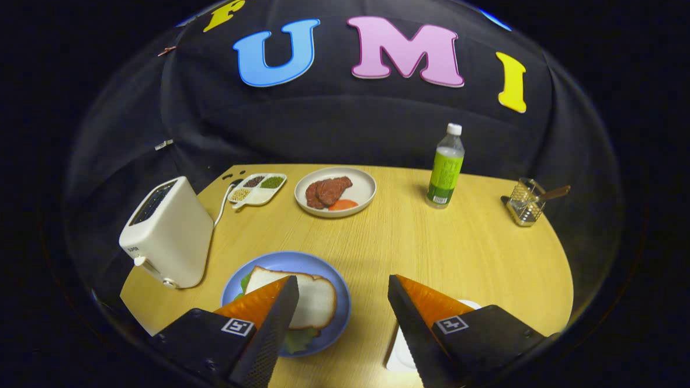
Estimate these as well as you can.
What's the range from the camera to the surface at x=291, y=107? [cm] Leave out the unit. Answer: 58.1
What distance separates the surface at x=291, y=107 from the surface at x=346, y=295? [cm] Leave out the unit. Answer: 64.3
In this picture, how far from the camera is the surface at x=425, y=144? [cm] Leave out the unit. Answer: 58.8
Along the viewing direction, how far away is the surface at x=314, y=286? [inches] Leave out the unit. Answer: 9.7
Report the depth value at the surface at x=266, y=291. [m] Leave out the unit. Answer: 0.109
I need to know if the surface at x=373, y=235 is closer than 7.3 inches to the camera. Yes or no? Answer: No.
